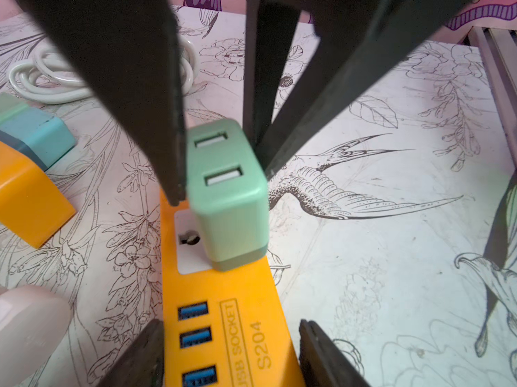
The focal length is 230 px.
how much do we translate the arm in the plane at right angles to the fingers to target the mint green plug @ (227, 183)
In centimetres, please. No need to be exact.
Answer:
left by 0, then up by 6
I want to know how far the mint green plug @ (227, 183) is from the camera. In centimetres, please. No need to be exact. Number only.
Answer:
8
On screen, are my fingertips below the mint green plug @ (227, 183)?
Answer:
yes
